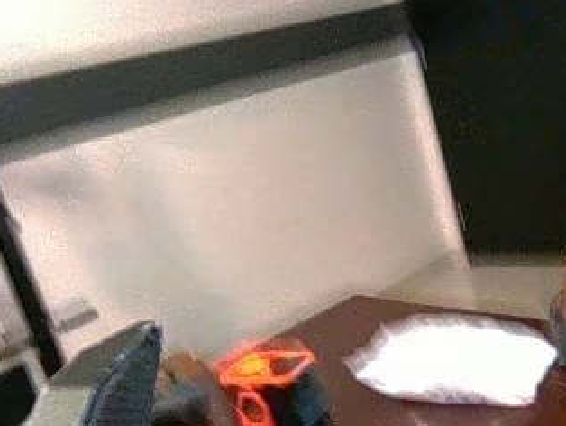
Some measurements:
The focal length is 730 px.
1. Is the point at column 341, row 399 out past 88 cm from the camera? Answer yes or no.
no
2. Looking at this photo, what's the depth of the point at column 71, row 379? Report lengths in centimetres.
approximately 8.9 cm
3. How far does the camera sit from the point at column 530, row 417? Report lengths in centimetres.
approximately 52.6 cm
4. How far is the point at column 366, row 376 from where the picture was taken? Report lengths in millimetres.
approximately 673 mm
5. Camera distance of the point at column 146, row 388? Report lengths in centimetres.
approximately 10.0 cm
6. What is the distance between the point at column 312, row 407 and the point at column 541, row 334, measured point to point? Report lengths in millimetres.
approximately 220 mm
